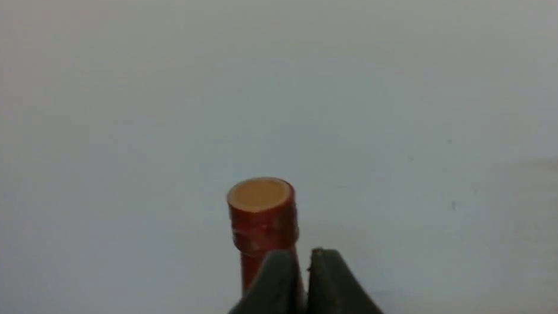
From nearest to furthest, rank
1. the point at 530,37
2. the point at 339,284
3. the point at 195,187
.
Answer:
1. the point at 339,284
2. the point at 530,37
3. the point at 195,187

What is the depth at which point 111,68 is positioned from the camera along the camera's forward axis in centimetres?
35.3

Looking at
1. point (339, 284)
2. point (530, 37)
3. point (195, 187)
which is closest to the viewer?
point (339, 284)

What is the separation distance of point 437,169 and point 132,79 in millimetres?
211

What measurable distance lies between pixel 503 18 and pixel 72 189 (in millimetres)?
313

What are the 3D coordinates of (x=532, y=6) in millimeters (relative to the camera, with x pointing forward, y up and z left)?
(310, 87, -147)

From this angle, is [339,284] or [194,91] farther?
[194,91]

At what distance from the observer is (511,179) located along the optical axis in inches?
14.06

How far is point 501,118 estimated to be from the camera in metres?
0.340

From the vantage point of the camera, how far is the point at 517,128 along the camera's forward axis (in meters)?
0.341

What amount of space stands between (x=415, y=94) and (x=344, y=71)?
0.155ft

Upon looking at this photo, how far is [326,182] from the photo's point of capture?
37.3 centimetres

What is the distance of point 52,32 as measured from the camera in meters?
0.348

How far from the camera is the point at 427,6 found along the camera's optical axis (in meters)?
0.316

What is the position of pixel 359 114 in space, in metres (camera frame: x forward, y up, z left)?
(0.349, 0.027, -0.053)

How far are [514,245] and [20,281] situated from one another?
0.383 metres

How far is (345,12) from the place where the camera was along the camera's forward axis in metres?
0.322

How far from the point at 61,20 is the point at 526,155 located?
310 millimetres

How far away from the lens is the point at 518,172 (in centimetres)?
35.4

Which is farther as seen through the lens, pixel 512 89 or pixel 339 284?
pixel 512 89

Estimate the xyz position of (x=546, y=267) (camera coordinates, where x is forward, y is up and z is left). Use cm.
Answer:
(38.4, -7.9, -19.2)

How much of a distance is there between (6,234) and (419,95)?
1.067 ft
